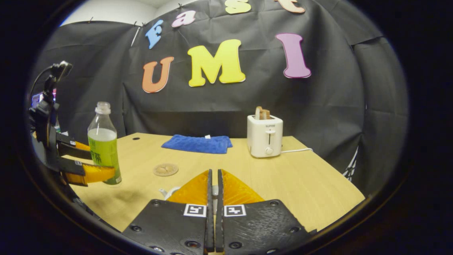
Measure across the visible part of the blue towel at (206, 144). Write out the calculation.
Real size ≈ 36.9 cm
Opposite edges: (164, 143), (232, 145)
Size in pixels = √((232 − 164)² + (145 − 143)²) = 68 px
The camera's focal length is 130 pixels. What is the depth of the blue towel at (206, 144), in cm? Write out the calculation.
Depth = focal length × real size ÷ size in pixels = 130 × 36.9 ÷ 68 = 70.5 cm
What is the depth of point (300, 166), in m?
0.36
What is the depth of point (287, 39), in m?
0.51
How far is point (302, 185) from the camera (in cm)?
25.7
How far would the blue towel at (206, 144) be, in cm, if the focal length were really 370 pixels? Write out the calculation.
Depth = focal length × real size ÷ size in pixels = 370 × 36.9 ÷ 68 = 200.8 cm
